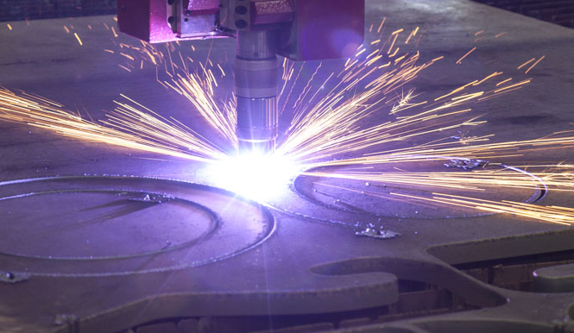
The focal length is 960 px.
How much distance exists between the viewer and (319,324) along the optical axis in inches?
103

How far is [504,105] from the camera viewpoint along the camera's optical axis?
4.89m

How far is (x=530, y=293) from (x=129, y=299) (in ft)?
3.62

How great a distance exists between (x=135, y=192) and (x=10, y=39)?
3.59 meters

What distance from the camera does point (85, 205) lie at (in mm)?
3345

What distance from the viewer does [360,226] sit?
3167 millimetres

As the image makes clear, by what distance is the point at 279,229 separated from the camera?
3142mm

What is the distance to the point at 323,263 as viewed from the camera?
2.83 metres

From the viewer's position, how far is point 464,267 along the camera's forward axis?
3.09 metres

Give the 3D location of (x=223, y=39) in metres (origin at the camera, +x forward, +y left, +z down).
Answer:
(6.88, 0.45, -0.91)

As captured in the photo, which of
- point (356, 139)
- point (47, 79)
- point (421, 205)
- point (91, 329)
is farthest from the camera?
point (47, 79)

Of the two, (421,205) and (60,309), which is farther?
(421,205)

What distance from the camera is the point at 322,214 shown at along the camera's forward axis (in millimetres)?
3294

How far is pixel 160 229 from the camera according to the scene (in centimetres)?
311

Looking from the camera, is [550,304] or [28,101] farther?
[28,101]

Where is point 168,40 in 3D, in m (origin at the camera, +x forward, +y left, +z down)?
(3.10, 0.38, -0.41)

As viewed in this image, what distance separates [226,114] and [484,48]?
7.89 ft

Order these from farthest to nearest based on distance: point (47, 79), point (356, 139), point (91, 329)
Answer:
point (47, 79)
point (356, 139)
point (91, 329)

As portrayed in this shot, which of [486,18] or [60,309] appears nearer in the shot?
[60,309]

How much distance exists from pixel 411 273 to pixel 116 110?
2.28m

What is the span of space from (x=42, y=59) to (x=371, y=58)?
2.06 meters

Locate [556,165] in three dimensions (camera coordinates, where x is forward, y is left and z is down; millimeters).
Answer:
(3882, -1089, -5)

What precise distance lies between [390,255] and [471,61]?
334 centimetres
